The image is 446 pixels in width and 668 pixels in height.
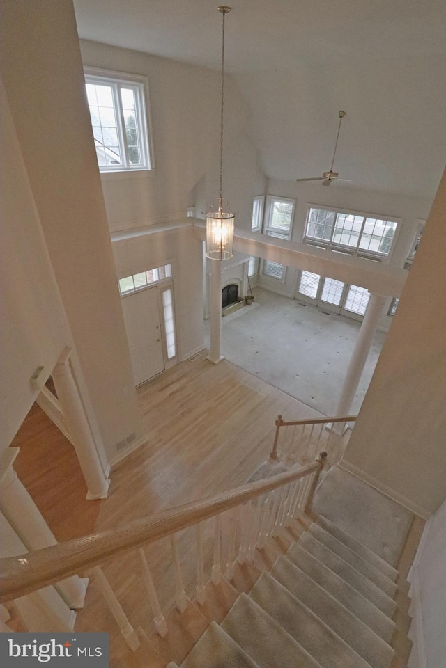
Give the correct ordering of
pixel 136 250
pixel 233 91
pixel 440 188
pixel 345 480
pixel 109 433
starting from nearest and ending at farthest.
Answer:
pixel 440 188 < pixel 345 480 < pixel 109 433 < pixel 136 250 < pixel 233 91

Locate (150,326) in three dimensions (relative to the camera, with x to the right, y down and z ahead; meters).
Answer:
(-1.34, -0.13, 5.76)

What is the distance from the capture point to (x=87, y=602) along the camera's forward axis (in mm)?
2670

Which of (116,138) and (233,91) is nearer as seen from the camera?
(116,138)

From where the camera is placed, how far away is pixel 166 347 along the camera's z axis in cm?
622

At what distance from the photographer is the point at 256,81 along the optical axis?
5598 millimetres

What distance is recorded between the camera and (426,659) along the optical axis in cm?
188

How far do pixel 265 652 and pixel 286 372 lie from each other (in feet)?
17.1

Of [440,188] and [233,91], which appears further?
[233,91]

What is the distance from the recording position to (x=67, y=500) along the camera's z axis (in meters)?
3.81

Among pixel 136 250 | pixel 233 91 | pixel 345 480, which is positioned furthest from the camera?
pixel 233 91

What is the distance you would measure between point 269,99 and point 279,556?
277 inches

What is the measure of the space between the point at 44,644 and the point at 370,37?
17.2 ft

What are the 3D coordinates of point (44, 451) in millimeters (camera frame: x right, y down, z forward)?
(-2497, 1650, 4383)

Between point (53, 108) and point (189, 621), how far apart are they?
3.52 m

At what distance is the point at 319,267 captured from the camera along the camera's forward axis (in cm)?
445

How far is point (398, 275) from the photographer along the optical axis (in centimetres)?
372

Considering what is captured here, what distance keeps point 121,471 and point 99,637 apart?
11.5 ft

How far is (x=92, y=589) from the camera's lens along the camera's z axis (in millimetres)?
2832

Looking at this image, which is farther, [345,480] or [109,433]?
[109,433]

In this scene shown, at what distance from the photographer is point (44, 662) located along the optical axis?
0.92m

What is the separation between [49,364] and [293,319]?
7.15 meters

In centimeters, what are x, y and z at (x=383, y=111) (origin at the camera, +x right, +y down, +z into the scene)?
(248, -344, 484)
